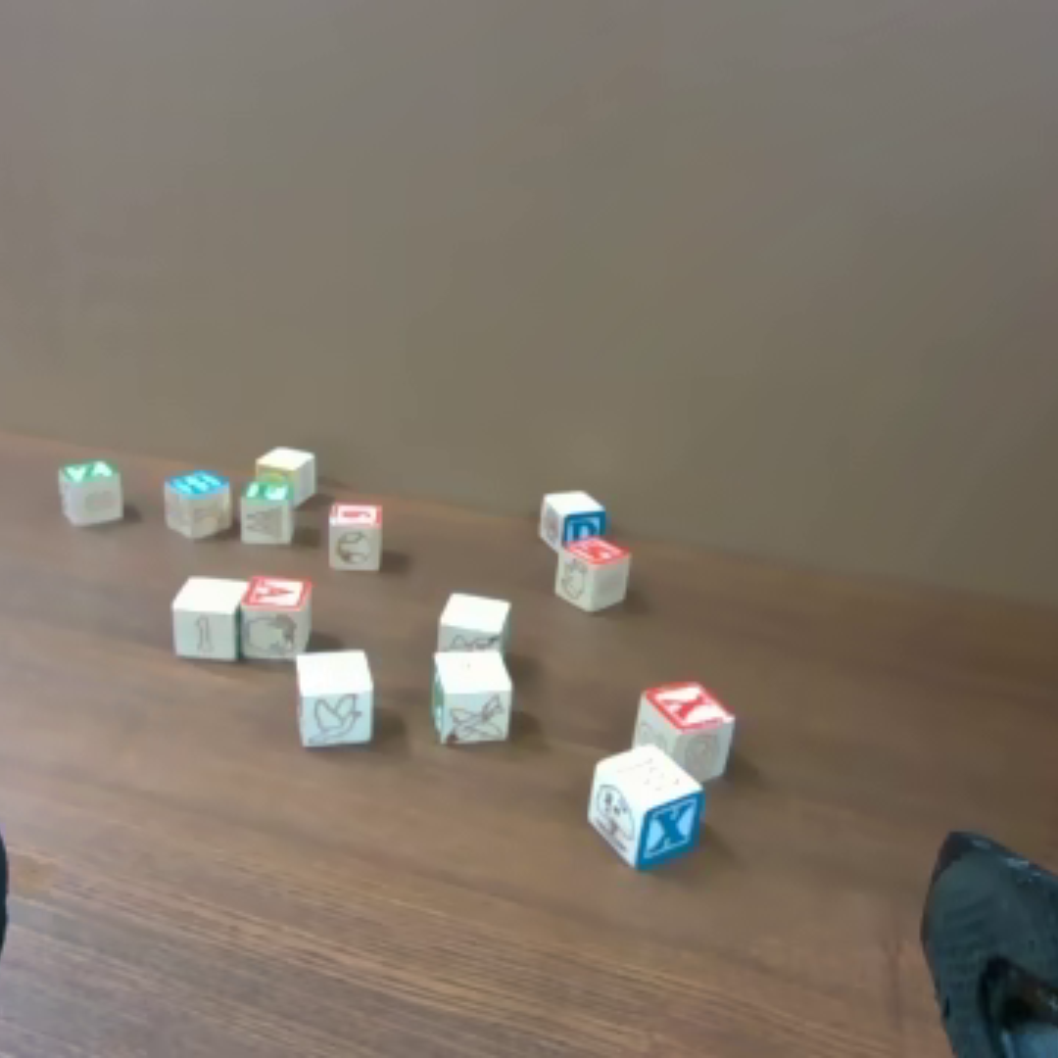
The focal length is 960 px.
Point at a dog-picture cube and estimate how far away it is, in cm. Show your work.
Position in the image: (689, 724)
Edge pixels: (642, 700), (731, 751)
Span in the image = sqrt((731 - 642)^2 + (751 - 700)^2) = 103 px
Actual span ≈ 4.3 cm
Distance from the camera = focal length * actual span / span in the image = 960 * 4.3 / 103 = 40.1 cm
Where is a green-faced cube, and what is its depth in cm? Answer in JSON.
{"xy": [86, 480], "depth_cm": 58.3}
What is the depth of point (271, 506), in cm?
57.5
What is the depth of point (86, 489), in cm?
58.4
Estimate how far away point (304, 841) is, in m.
0.360
